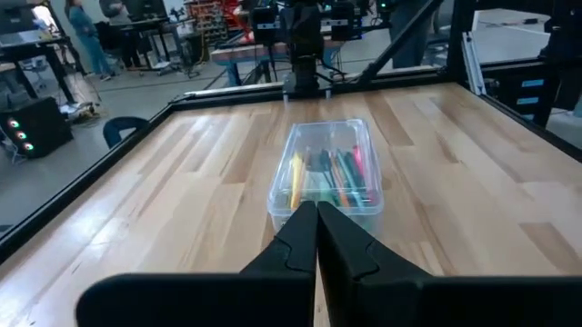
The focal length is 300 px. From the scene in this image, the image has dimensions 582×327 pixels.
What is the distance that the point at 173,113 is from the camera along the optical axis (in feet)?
2.685

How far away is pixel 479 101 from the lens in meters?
0.628

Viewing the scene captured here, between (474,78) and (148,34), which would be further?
(148,34)

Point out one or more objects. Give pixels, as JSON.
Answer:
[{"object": "supplies", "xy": [338, 171]}]

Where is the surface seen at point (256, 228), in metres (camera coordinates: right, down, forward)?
(-0.046, 0.078, 0.372)

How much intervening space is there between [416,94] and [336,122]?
330 millimetres

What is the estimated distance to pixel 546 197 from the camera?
35.7 cm

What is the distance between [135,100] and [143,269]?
393.2 centimetres

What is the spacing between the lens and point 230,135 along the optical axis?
63.6 cm

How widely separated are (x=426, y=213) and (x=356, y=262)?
0.336 metres

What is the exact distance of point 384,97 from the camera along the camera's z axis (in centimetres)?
71.9

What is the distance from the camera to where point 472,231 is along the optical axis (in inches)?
12.92

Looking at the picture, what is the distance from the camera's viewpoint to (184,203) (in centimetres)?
43.6

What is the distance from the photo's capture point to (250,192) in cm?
44.1

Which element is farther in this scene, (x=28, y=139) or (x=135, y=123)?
(x=28, y=139)

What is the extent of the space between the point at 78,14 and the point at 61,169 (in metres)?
2.557

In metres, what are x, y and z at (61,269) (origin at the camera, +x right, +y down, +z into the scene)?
(-0.279, 0.124, 0.351)

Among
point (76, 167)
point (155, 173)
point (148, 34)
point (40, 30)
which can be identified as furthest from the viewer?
point (148, 34)
